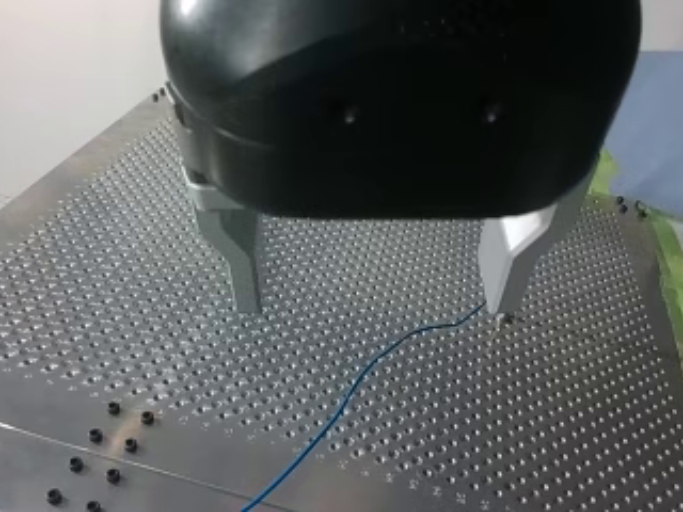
Hey, which is nearer the camera, the point at (161, 444) or the point at (643, 122)?
the point at (161, 444)

what is distance of the point at (97, 242) to the camera
72.5 cm

How far is the point at (165, 250) located from the point at (240, 425)?
26.7 cm

Need depth of the point at (658, 333) from the camera.
76.7 cm

Which of these two is further from the camera: the point at (240, 425), the point at (90, 259)?
the point at (90, 259)

the depth at the point at (165, 250)?
73.5 cm

I need the actual distance from the point at (97, 242) to the point at (643, 122), not the on-screen one.
106.7 cm

How far do you reckon the point at (90, 259) is from the point at (161, 444)?
26.7 cm

